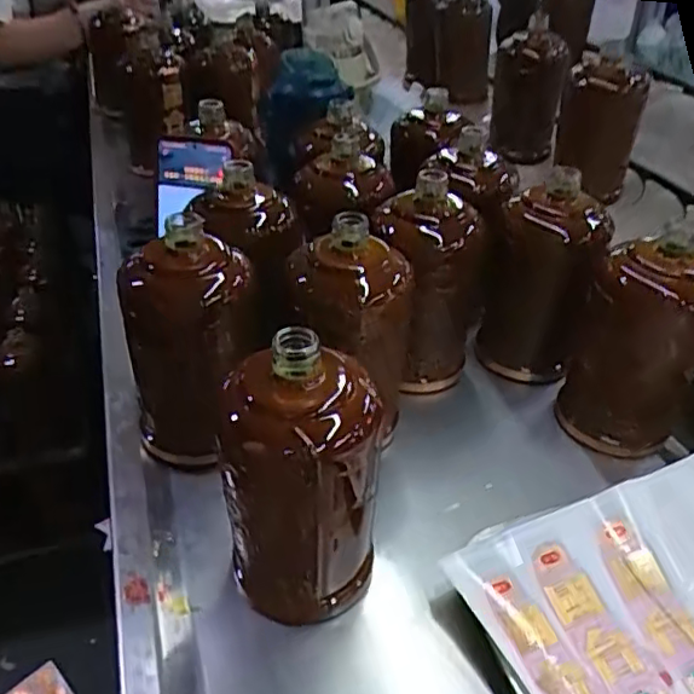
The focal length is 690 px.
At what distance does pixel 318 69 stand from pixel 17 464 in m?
0.744

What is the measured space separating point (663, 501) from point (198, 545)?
0.317 metres

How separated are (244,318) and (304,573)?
0.176m

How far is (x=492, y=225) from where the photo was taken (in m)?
0.574

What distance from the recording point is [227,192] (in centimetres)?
55.8

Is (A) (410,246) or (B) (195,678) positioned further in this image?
(A) (410,246)

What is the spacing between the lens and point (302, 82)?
790 millimetres

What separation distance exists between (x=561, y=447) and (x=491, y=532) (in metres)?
0.158

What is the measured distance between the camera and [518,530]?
45.3 cm

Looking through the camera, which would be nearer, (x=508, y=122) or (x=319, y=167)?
(x=319, y=167)

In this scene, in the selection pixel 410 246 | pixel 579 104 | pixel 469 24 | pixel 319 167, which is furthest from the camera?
pixel 469 24

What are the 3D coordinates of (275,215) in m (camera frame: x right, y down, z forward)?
(-0.058, -0.106, 0.559)

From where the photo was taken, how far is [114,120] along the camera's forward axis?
3.904 feet

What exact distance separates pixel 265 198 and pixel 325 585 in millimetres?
305

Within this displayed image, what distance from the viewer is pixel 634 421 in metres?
0.555

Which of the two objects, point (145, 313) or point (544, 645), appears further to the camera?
point (145, 313)

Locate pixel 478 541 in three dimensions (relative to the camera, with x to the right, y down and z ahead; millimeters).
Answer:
(86, 127, 451)

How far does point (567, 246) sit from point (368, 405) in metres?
0.301

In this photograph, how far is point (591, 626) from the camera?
1.364ft

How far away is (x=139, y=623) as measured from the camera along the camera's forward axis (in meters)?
0.422

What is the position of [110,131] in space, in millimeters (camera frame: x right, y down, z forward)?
(-435, -397, 1271)

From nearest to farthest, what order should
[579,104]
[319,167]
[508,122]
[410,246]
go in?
1. [410,246]
2. [319,167]
3. [579,104]
4. [508,122]

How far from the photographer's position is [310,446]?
0.349m
